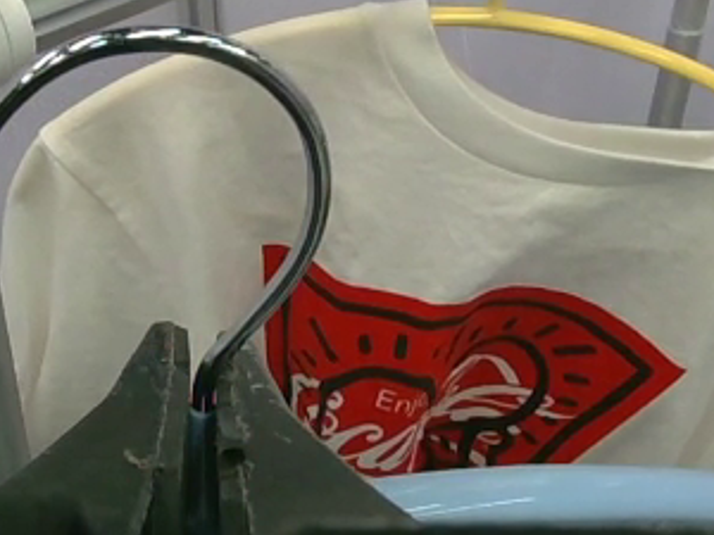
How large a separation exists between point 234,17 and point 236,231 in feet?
1.312

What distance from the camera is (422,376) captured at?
490 millimetres

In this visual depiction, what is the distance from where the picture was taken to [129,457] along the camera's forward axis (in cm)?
8.9

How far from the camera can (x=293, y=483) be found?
0.085 metres

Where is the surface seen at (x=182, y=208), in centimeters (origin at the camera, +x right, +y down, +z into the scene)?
(-8.2, -2.8, 42.9)

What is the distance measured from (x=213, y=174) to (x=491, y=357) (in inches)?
8.27

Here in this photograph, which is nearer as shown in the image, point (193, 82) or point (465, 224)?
point (193, 82)

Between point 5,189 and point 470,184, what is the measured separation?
0.268 metres

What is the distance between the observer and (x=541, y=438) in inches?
22.30

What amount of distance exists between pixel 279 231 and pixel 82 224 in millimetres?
98

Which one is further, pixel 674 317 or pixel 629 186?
pixel 674 317

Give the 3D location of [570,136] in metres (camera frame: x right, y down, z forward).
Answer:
(0.093, -0.059, 0.426)

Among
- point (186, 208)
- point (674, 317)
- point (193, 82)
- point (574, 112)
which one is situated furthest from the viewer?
point (574, 112)

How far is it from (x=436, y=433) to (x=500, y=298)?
15.1cm

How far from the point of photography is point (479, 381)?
56.2 centimetres

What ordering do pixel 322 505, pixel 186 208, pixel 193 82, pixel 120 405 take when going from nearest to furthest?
pixel 322 505 < pixel 120 405 < pixel 193 82 < pixel 186 208

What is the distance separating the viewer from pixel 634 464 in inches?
22.02

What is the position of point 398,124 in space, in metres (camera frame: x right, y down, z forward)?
(0.017, -0.063, 0.412)

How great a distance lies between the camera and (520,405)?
56.1 centimetres

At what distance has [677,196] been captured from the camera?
1.446ft

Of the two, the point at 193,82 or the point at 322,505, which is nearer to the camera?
the point at 322,505

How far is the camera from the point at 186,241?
0.440 metres

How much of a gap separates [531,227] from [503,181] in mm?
29
